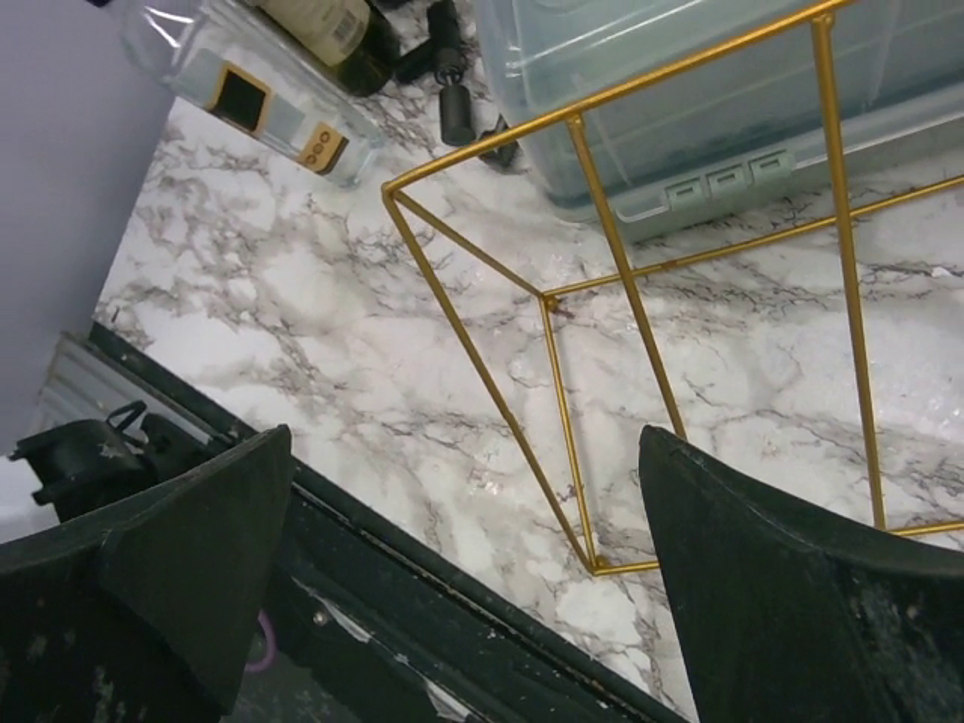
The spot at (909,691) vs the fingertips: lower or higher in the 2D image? Lower
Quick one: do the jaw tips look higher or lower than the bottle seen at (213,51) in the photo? Lower
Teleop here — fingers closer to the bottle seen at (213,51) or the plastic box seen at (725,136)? The plastic box
